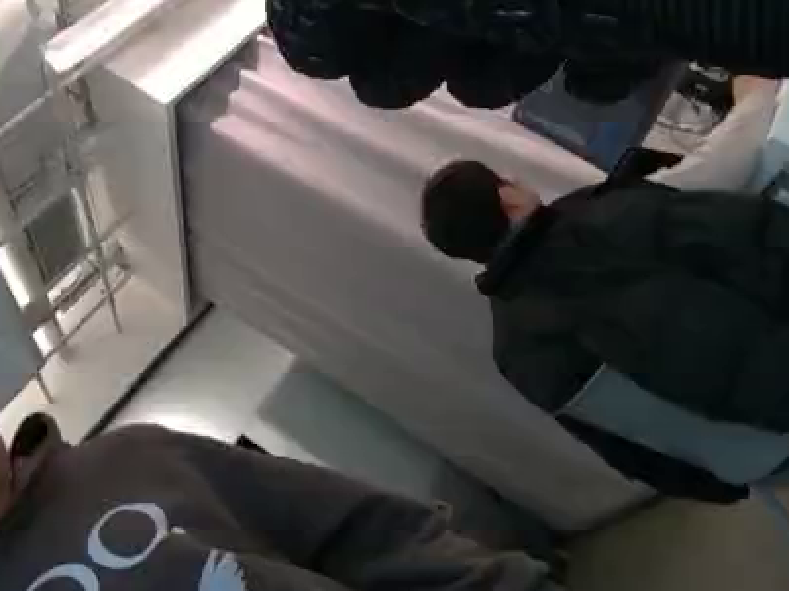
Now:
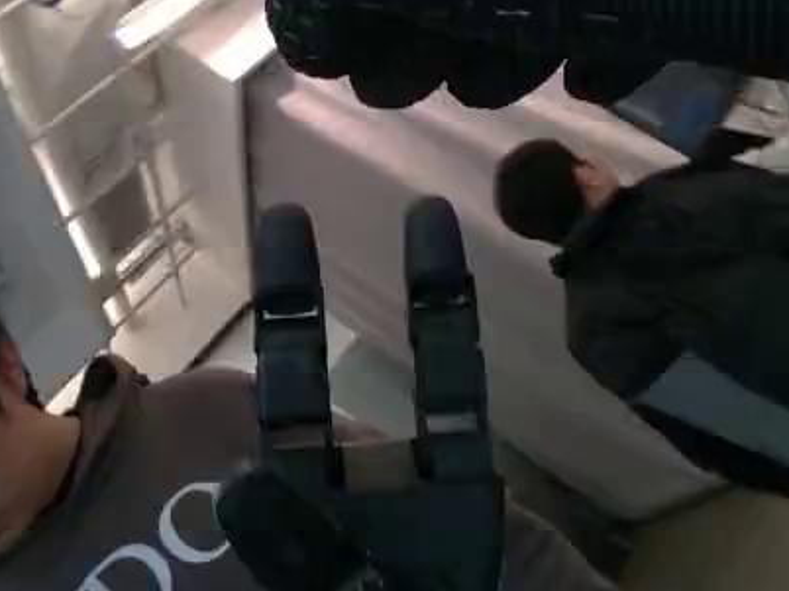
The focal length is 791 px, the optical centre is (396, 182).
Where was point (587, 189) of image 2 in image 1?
[510, 208]
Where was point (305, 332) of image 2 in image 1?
moved
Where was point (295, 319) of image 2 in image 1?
moved
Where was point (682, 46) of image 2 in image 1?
on the gripper
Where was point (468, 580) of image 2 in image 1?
moved
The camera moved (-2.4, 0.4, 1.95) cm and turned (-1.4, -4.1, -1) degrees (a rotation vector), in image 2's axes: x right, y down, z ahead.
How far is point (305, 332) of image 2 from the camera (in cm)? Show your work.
Same point in image 1: it moved, so can't triangulate
Depth ≈ 23.8 cm
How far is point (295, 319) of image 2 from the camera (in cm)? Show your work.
Same point in image 1: it moved, so can't triangulate
Depth ≈ 23.6 cm
